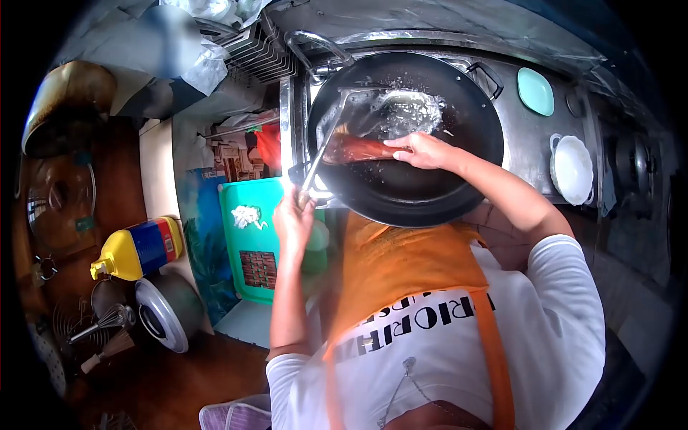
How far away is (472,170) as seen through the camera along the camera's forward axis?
1.043 feet

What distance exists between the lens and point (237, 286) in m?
0.795

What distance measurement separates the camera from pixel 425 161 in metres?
0.372

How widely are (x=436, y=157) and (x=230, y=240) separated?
2.459 feet

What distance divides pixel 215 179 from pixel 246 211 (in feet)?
0.636

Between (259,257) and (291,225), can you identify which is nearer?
(291,225)

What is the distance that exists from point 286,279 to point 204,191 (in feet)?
1.701

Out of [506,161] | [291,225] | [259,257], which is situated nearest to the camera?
[291,225]

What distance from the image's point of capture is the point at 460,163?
332 millimetres

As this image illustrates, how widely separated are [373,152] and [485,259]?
1.058 feet

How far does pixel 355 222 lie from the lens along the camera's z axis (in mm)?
736

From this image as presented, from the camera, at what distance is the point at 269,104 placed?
2.061 feet

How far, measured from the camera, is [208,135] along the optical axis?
634 millimetres

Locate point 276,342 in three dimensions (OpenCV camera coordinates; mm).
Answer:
(-135, 215, 352)

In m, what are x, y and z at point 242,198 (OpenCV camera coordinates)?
(-0.383, -0.100, 0.723)

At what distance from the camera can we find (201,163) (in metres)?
0.607

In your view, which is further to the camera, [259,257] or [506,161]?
[259,257]

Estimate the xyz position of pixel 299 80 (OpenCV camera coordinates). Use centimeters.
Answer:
(-13.5, -39.6, 49.4)

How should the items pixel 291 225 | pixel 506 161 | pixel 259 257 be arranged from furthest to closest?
pixel 259 257
pixel 506 161
pixel 291 225

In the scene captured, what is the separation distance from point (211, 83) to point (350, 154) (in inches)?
13.76

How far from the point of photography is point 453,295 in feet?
0.682

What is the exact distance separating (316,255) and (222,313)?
1.682 ft
